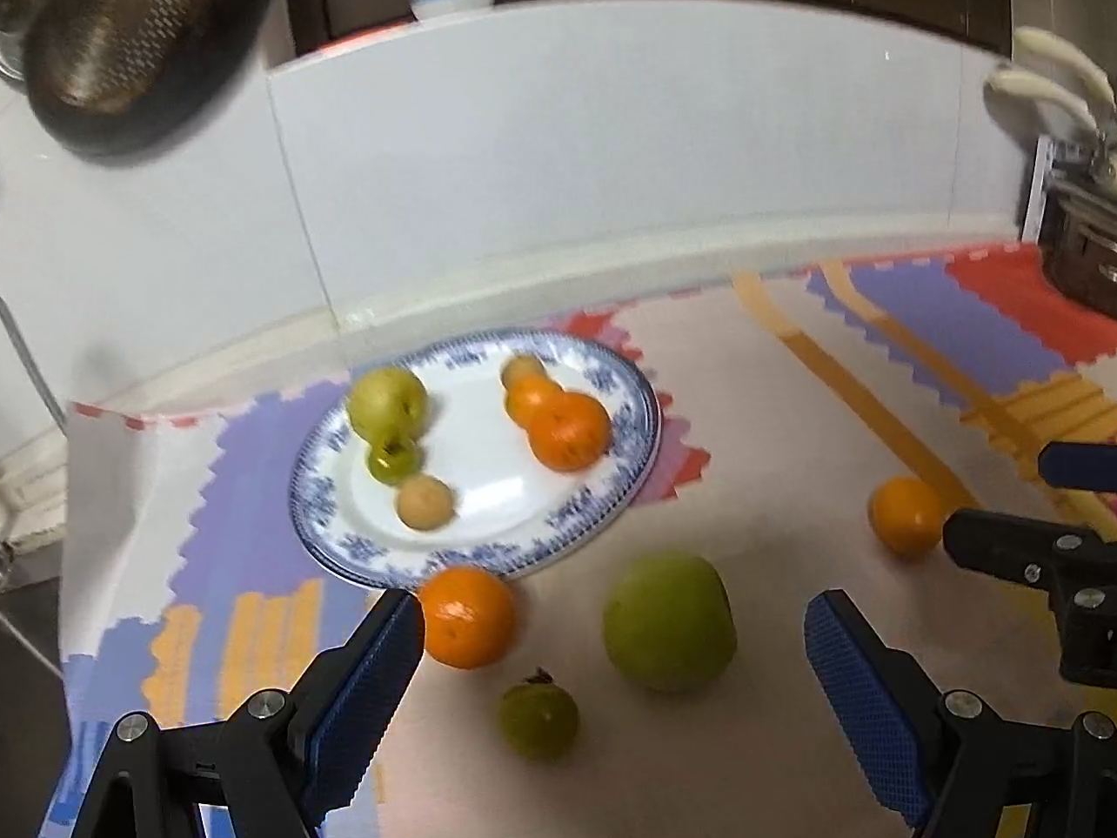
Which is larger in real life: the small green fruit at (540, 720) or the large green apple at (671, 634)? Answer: the large green apple
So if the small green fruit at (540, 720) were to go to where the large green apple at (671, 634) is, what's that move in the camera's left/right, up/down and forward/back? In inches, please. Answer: right by 1.7 inches / up by 1.2 inches / forward by 0.1 inches
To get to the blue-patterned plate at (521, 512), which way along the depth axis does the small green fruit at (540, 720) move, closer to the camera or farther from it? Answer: farther
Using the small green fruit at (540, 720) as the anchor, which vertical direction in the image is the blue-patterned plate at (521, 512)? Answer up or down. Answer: up
